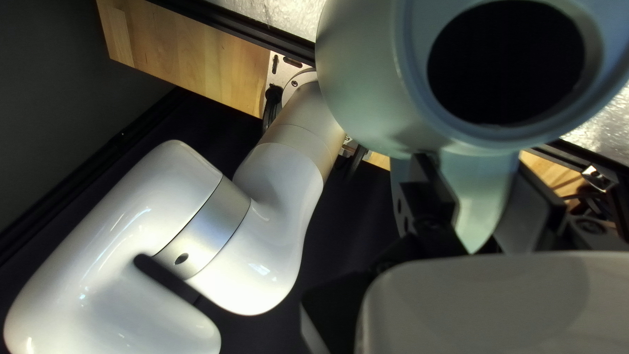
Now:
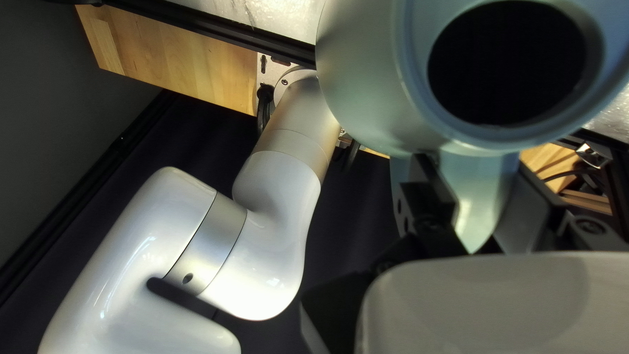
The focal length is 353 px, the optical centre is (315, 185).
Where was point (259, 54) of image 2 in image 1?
[272, 53]
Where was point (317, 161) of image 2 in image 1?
[322, 158]
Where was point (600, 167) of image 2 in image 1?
[606, 190]
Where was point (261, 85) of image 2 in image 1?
[271, 85]
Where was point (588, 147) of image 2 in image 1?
[594, 169]
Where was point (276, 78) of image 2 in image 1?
[286, 79]
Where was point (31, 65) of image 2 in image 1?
[42, 46]
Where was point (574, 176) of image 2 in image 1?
[578, 200]
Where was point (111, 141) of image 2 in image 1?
[111, 136]
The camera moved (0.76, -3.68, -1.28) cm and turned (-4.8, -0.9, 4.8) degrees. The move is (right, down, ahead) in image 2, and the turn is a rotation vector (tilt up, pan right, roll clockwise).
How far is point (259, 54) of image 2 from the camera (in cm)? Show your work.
In image 1: (272, 53)
Lens distortion: small
With the camera's turn undone = (272, 53) rotated by (4.8, 0.9, -4.8) degrees = (264, 23)
Parallax in y = 23 - 54 = -31 px
Pixels from centre = 23 - 185 = -162 px
Depth = (focal length * move down - pixels from centre * move ahead) / parallax = (353 * (-3.68) - (-162) * (-1.28)) / (-31) = (-1299.04 - 207.36) / (-31) = -1506.4 / (-31) = 48.6 cm
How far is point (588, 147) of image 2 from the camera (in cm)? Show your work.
In image 1: (594, 169)
Lens distortion: small
With the camera's turn undone = (594, 169) rotated by (4.8, 0.9, -4.8) degrees = (602, 115)
Parallax in y = 115 - 147 = -32 px
Pixels from centre = 115 - 185 = -70 px
Depth = (focal length * move down - pixels from centre * move ahead) / parallax = (353 * (-3.68) - (-70) * (-1.28)) / (-32) = (-1299.04 - 89.6) / (-32) = -1388.64 / (-32) = 43.4 cm
